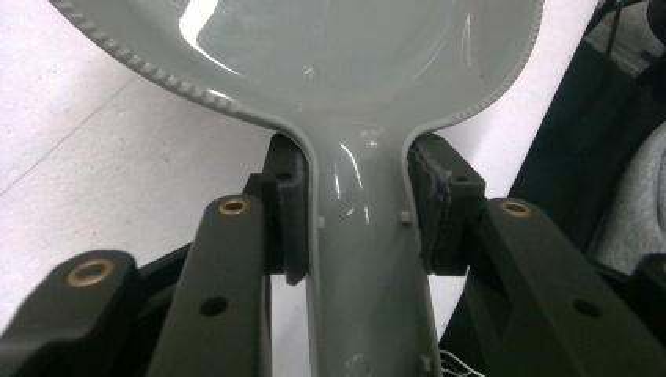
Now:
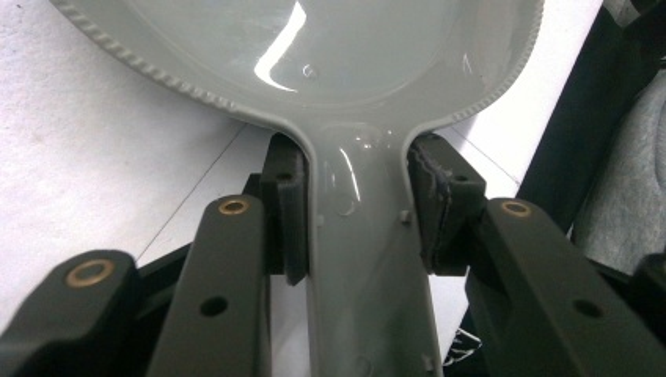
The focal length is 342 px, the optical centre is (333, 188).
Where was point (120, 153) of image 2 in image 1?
[178, 225]
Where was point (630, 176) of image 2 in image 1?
[630, 220]
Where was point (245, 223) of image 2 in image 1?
on the gripper
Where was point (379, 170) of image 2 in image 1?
moved
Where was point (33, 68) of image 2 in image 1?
[129, 173]
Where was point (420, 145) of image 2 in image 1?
on the gripper
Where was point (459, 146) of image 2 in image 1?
hidden
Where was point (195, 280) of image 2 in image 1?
on the gripper
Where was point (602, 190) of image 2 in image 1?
[606, 234]
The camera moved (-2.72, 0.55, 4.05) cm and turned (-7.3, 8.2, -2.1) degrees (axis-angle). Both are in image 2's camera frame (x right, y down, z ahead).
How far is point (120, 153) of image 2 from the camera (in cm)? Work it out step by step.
Match in image 1: (178, 225)
Lens distortion: small
Without the rotation = (178, 225) rotated by (7.3, -8.2, 2.1) degrees = (115, 175)
Shift in y = 175 - 153 = 22 px
Pixels from centre = 175 - 188 = -13 px
Depth = (focal length * move down - pixels from centre * move ahead) / shift = (342 * 0.55 - (-13) * 4.05) / 22 = (188.1 - (-52.65)) / 22 = 240.75 / 22 = 10.9 cm
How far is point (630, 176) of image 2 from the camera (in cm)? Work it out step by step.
Match in image 1: (630, 220)
Lens distortion: small
Without the rotation = (630, 220) rotated by (7.3, -8.2, 2.1) degrees = (552, 184)
Shift in x = 552 - 630 = -78 px
Pixels from centre = 552 - 333 = 219 px
Depth = (focal length * move right - pixels from centre * move ahead) / shift = (342 * (-2.72) - 219 * 4.05) / (-78) = (-930.24 - 886.95) / (-78) = -1817.19 / (-78) = 23.3 cm
